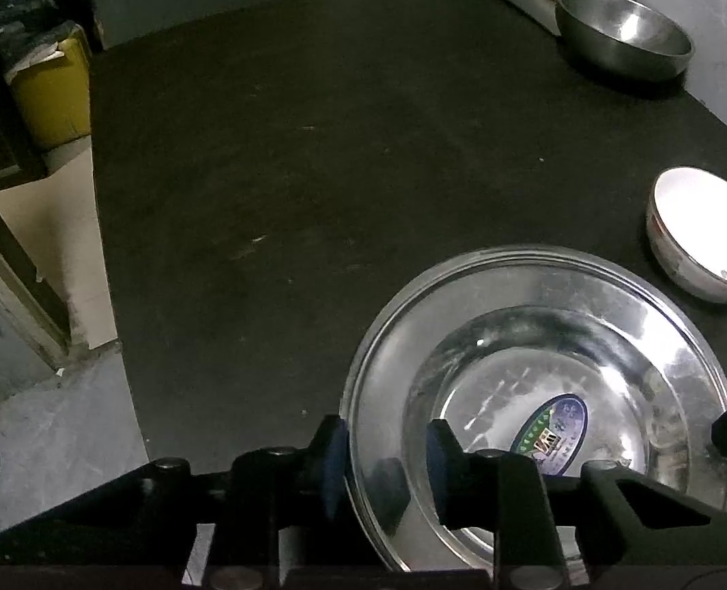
Q1. I'd like the distance from the camera to point column 274, row 251.
A1. 26.0 centimeters.

Q2. Camera distance of point column 317, row 228?
A2. 26.8 centimeters.

Q3. Would you say point column 175, row 447 is behind point column 222, row 99, depth-wise, from the camera's view?
A3. No.

Q4. Find out if point column 163, row 26 is farther than 70 centimeters from the camera
A4. Yes.

Q5. Would point column 511, row 106 be farther from the viewpoint than point column 447, row 302?
A5. Yes.

Q6. dist point column 447, row 302 to point column 317, row 228?
A6. 10.0 centimeters.

